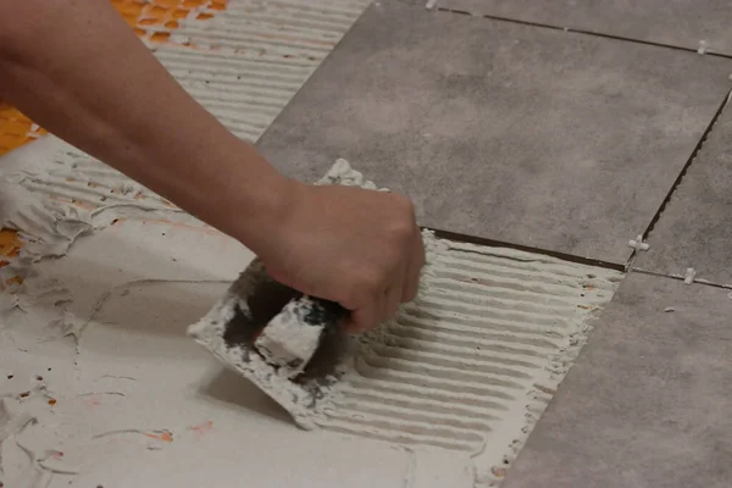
Operator: Say the depth of the notched trowel at (283, 332).
Options: 1.40 metres | 2.80 metres
Robot: 1.40 metres
